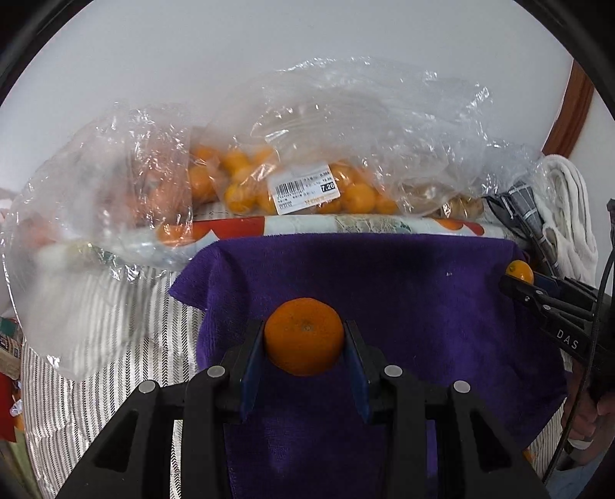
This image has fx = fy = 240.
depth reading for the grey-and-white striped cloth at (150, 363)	12.9 centimetres.
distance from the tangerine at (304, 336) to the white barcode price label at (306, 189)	13.9 centimetres.
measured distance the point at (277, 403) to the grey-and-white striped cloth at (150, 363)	9.1 centimetres.
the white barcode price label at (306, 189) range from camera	19.9 centimetres.
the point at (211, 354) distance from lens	10.8 centimetres.
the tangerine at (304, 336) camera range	10.1 centimetres.
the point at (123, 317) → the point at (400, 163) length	28.8 centimetres.
